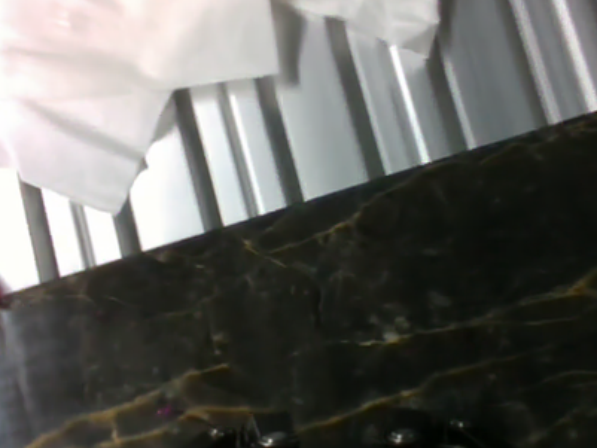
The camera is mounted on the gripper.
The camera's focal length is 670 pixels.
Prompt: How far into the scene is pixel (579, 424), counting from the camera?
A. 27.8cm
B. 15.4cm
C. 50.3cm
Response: A

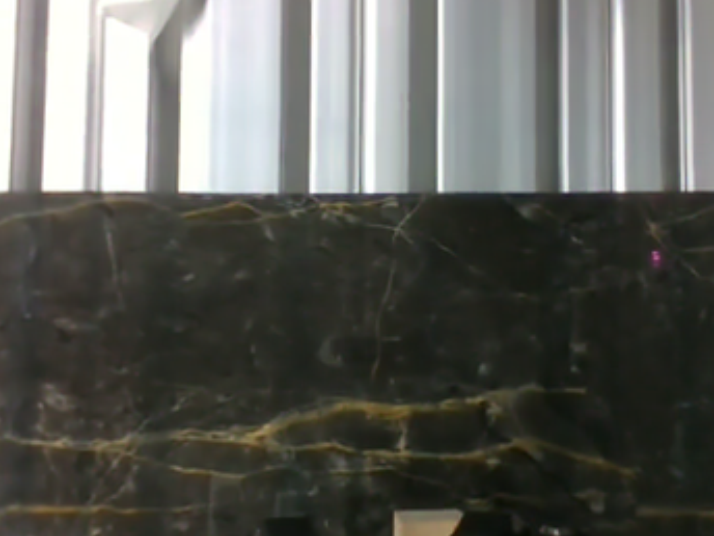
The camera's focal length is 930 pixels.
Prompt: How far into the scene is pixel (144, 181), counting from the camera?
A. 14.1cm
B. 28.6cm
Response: B

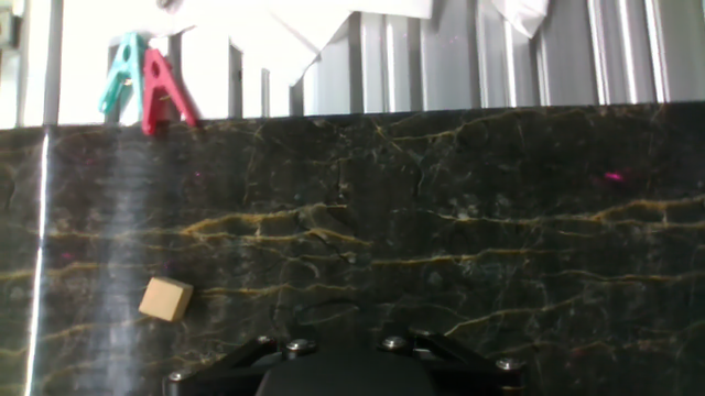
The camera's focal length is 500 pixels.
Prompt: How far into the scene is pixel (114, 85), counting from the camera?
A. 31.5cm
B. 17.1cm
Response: A

